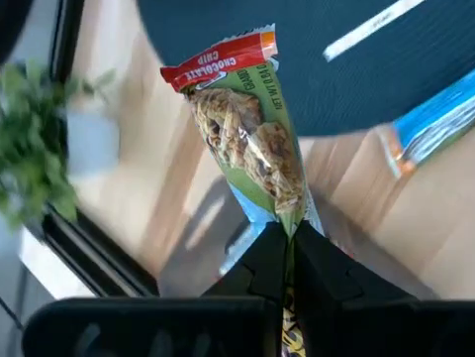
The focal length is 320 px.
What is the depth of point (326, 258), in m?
0.08
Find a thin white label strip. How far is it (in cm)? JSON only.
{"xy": [333, 49], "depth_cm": 24.5}
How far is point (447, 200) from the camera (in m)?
0.23
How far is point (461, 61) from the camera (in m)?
0.21
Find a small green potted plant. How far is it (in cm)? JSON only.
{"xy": [6, 138], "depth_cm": 26.2}
